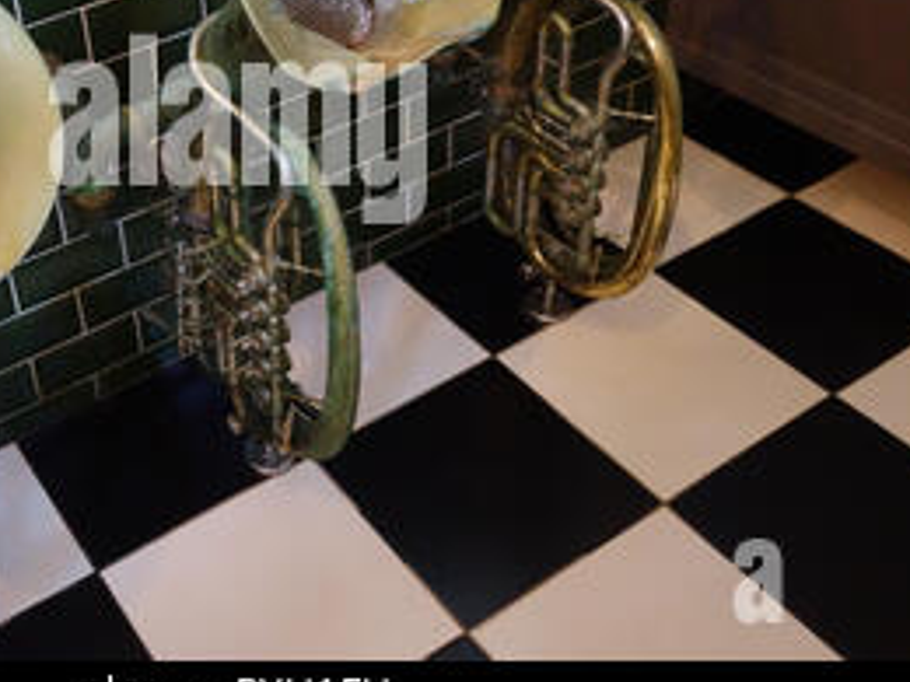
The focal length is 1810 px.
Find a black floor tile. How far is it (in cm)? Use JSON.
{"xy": [484, 491], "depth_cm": 192.4}
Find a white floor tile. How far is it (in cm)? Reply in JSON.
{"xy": [645, 606], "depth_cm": 178.5}
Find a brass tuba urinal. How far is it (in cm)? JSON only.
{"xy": [330, 22], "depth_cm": 170.9}
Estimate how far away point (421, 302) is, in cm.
220.5
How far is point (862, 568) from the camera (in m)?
1.80
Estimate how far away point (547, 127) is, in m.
1.98
